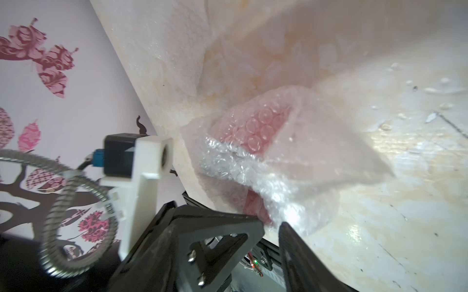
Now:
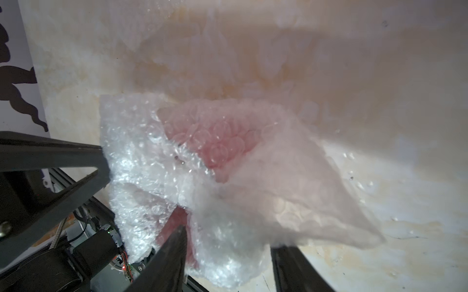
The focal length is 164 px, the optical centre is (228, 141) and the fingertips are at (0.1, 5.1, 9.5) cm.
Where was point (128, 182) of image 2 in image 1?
[211, 177]
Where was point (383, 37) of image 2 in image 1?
out of view
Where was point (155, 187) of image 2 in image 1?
[227, 176]
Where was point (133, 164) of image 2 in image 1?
[209, 165]
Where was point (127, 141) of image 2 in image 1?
[200, 152]
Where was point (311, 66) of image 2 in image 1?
[307, 19]
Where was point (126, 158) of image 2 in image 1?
[204, 162]
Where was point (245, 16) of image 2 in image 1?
[244, 24]
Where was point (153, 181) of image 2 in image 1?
[224, 172]
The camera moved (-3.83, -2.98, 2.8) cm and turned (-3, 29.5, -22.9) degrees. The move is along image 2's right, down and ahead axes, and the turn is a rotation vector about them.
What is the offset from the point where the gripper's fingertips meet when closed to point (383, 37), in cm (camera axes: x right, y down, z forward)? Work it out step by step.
Same point in image 1: out of view, so can't triangulate
Estimated depth ≈ 10.3 cm
Right of the camera ≈ 9.8 cm
Down from the camera ≈ -6.1 cm
Offset = (right, down, depth) − fingertips = (9.8, -6.1, 10.3) − (0.1, 5.1, 9.5) = (9.7, -11.2, 0.8) cm
Between the fingers? no
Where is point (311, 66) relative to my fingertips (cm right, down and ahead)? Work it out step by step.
Same point in image 1: (307, 19)
Lens distortion: small
With the camera's turn undone = (307, 19) rotated by (3, -29.5, 22.9) degrees = (257, 46)
Parallax in x = 257 − 311 = -54 px
Pixels from centre = 257 − 228 = 29 px
Depth = (focal length × move right − pixels from centre × move ahead) ÷ parallax = (164 × (-3.83) − 29 × 2.8) ÷ (-54) = (-628.12 − 81.2) ÷ (-54) = -709.32 ÷ (-54) = 13.1 cm
Right of the camera ≈ 6.6 cm
Down from the camera ≈ -5.6 cm
Offset = (right, down, depth) − fingertips = (6.6, -5.6, 13.1) − (0.1, 5.1, 9.5) = (6.5, -10.7, 3.6) cm
Between the fingers? no
